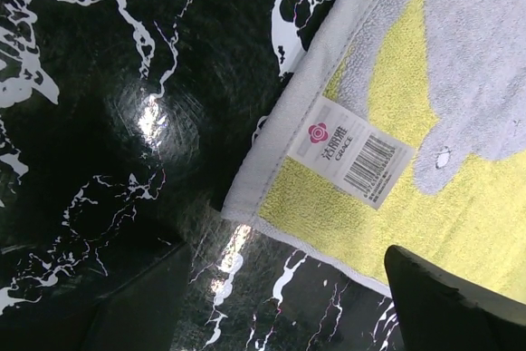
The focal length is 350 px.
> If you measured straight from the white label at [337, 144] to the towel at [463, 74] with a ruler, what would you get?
0.103 meters
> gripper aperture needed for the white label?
0.030 meters
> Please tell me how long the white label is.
0.047 meters
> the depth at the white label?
0.155 meters
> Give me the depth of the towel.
0.200 meters
